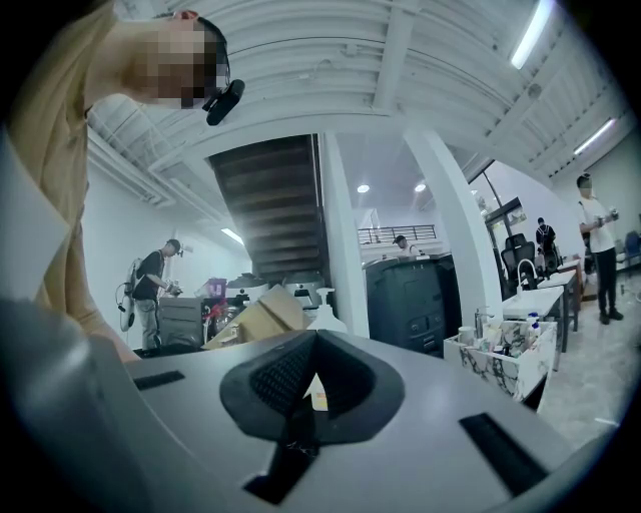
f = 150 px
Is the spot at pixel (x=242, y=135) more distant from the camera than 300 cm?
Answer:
Nope.
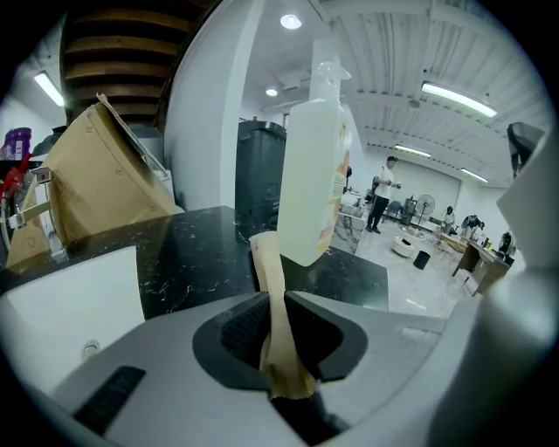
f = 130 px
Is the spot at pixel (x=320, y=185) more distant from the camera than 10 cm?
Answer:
Yep.
